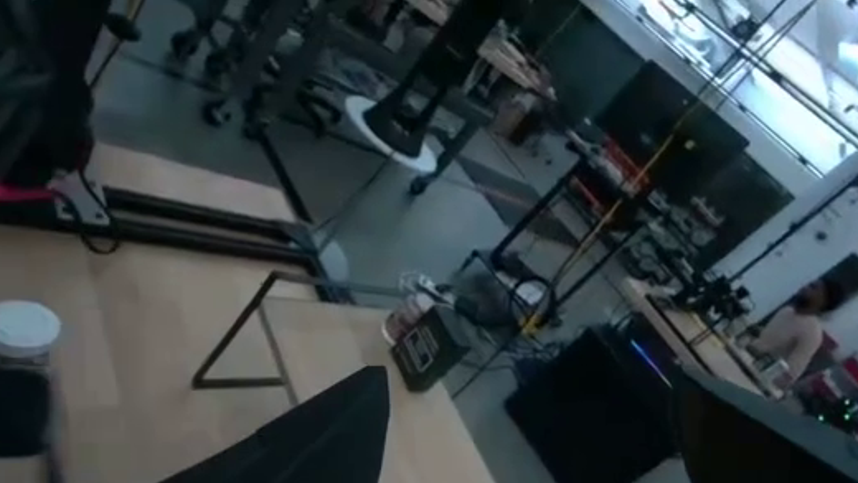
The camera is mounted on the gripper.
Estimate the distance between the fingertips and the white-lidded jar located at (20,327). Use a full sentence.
The gap between the jaw tips and the white-lidded jar located at (20,327) is about 437 mm.

